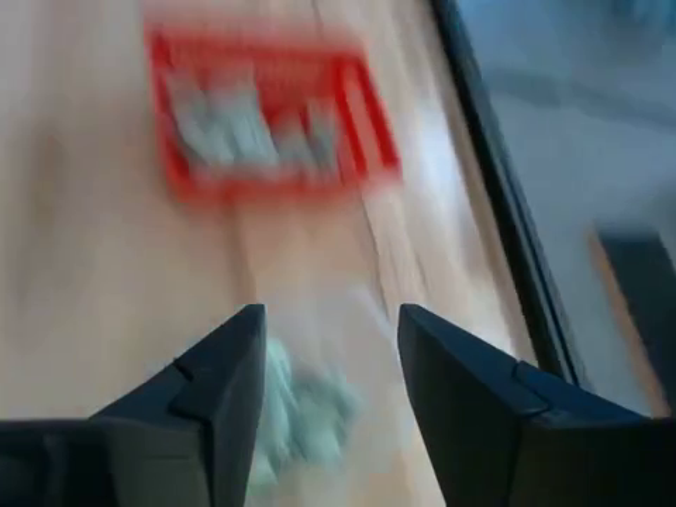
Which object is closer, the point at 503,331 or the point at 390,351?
the point at 390,351

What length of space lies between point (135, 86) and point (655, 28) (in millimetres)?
3185

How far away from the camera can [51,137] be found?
0.25 m

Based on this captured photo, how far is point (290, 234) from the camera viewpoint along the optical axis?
304 millimetres

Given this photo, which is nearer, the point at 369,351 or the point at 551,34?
the point at 369,351

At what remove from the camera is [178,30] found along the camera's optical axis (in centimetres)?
27.5

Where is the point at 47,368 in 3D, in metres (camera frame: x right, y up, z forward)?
(-0.144, -0.057, 0.215)

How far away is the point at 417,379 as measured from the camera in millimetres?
97

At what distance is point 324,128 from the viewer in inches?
12.99

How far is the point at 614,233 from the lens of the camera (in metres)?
1.80

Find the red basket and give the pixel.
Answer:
(271, 124)

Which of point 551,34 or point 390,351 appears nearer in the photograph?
point 390,351

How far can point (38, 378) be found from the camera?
0.695 ft

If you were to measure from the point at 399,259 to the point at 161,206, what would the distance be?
168mm

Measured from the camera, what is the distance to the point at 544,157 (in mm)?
1781

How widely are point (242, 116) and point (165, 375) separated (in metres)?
0.25

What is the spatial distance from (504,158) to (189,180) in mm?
272

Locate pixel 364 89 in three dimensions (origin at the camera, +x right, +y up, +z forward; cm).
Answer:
(1.7, 11.1, 31.4)
